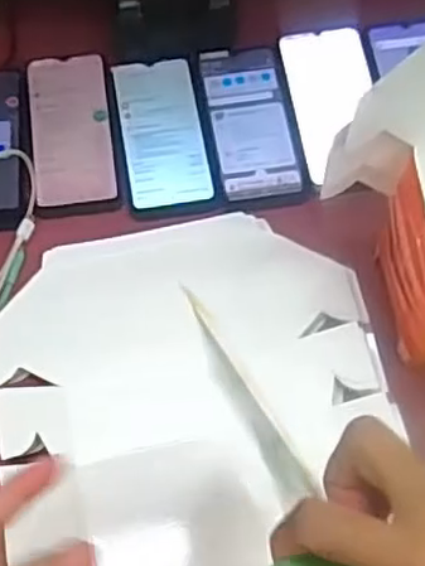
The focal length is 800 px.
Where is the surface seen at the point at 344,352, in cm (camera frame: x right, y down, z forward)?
(10.1, 5.3, 62.2)

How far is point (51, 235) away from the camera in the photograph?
26.48 inches

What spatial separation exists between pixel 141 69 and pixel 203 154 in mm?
108

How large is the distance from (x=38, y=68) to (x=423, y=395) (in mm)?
449

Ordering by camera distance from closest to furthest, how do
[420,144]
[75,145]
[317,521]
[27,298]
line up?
[317,521]
[420,144]
[27,298]
[75,145]

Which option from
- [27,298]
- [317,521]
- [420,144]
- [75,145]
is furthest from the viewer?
[75,145]

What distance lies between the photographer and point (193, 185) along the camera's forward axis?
0.70 m

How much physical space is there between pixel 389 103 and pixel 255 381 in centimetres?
22.3

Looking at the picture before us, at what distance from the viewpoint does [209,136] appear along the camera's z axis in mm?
720

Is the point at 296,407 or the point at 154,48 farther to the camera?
the point at 154,48

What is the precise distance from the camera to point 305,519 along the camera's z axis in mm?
292

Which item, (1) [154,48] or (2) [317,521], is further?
(1) [154,48]

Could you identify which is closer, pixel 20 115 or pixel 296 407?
pixel 296 407

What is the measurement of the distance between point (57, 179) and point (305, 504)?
18.38 inches

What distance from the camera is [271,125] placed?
0.73 metres

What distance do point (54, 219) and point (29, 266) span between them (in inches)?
1.97

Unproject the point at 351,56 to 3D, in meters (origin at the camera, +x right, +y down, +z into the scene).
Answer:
(0.125, -0.205, 0.763)

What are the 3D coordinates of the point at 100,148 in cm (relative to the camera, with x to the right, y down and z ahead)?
(-9.9, -11.8, 71.7)

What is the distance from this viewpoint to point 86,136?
2.370ft

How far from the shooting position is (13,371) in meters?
0.60

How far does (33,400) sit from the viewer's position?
1.938 ft

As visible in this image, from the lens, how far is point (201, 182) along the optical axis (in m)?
0.70

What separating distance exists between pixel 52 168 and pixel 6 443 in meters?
0.26
